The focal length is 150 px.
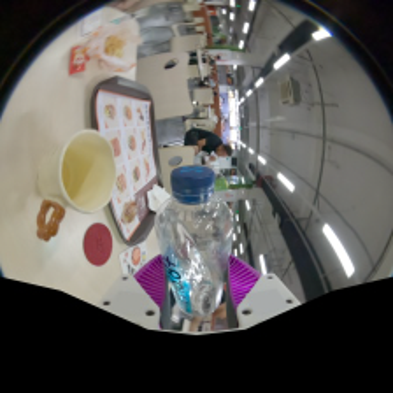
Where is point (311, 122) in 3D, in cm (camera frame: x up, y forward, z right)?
(174.9, 251.3, 270.3)

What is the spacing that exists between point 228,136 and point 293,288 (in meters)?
7.256

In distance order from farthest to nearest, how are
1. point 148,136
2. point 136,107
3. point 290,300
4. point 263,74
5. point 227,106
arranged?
point 227,106, point 263,74, point 148,136, point 136,107, point 290,300

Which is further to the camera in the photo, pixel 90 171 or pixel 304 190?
pixel 304 190

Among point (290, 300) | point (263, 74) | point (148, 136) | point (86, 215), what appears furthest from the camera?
point (263, 74)

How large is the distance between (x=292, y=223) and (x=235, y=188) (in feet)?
12.696

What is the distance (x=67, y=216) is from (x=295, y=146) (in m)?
4.678

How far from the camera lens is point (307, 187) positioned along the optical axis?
10.352 feet

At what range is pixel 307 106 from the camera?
96.05 inches

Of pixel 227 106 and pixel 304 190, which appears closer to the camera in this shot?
pixel 304 190

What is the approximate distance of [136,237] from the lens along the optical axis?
0.373m

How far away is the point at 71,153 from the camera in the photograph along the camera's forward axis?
14.2cm

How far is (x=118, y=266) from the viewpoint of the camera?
12.08 inches

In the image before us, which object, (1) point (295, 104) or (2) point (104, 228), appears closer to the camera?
(2) point (104, 228)

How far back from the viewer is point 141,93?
351mm

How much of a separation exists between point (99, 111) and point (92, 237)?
0.818ft

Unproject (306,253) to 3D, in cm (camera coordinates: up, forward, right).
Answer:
(-140.5, 280.3, 263.7)

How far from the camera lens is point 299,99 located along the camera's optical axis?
2.627 meters

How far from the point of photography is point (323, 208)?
8.312ft

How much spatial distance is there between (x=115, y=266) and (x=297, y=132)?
178.77 inches

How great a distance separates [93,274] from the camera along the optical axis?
8.56 inches

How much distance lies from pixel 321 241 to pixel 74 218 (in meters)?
4.020

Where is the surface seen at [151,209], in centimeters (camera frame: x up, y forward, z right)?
(-4.5, 47.9, -14.7)
